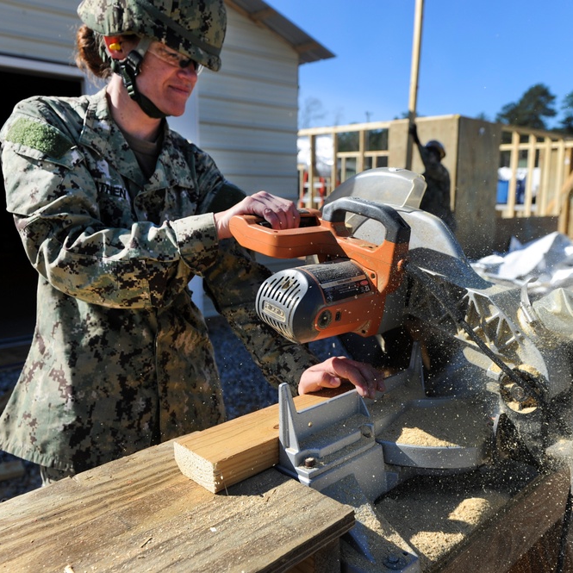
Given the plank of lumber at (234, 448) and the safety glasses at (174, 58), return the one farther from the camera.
Looking at the plank of lumber at (234, 448) and the safety glasses at (174, 58), the one further back is the safety glasses.

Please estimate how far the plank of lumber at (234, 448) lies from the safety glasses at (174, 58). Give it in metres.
As the crow flies, the plank of lumber at (234, 448) to the safety glasses at (174, 58) is 0.759 metres.

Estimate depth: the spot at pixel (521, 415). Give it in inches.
The spot at pixel (521, 415) lies at roughly 40.8 inches from the camera.

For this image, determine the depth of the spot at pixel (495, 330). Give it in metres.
The camera sees the spot at pixel (495, 330) at a depth of 1.007 metres.

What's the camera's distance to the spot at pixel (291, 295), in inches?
Along the camera's viewing axis, the spot at pixel (291, 295) is 37.7 inches out.

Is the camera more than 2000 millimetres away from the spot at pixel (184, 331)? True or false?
False

